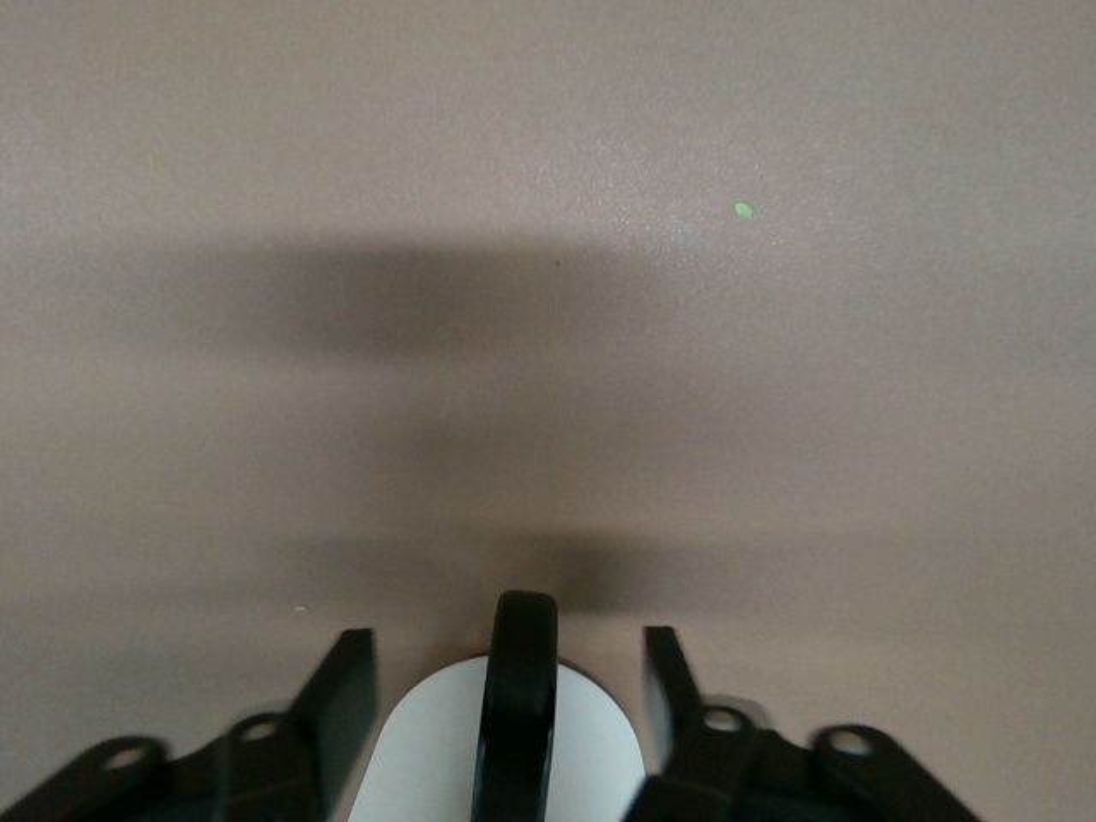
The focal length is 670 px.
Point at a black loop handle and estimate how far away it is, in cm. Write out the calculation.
Position in the image: (519, 701)
Edges: (481, 704), (556, 712)
Apparent size = √((556 - 481)² + (712 - 704)²) = 75 px
Real size ≈ 1.8 cm
Distance from the camera = focal length · real size / apparent size = 670 · 1.8 / 75 = 16.1 cm
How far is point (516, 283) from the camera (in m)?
0.187
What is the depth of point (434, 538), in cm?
20.4
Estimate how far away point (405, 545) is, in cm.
20.5
